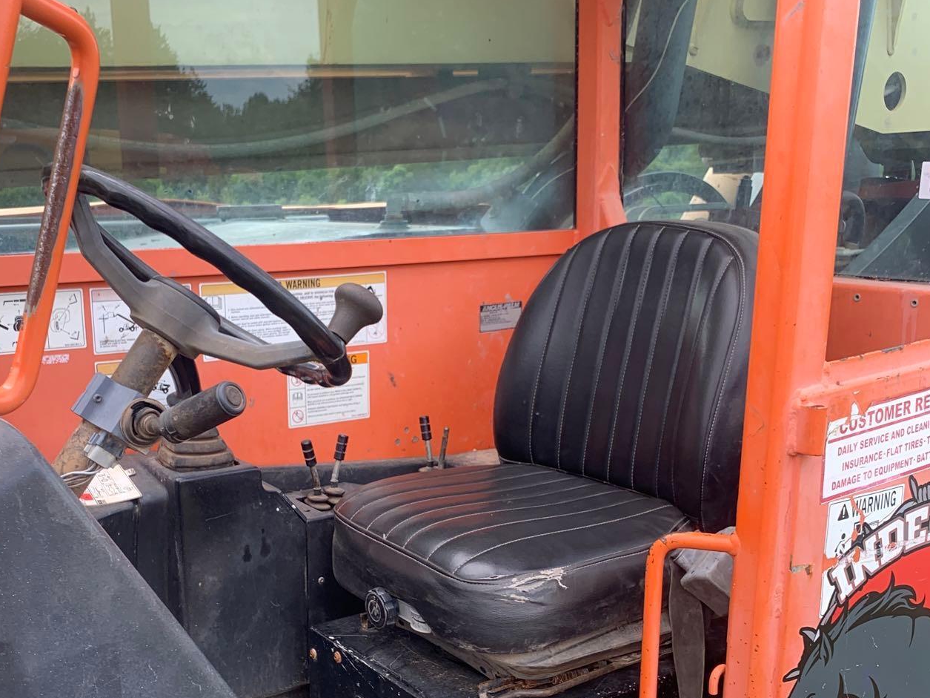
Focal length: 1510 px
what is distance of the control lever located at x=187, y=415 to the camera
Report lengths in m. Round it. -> 2.0 m
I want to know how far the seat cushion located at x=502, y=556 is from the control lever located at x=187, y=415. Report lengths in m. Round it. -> 0.5 m
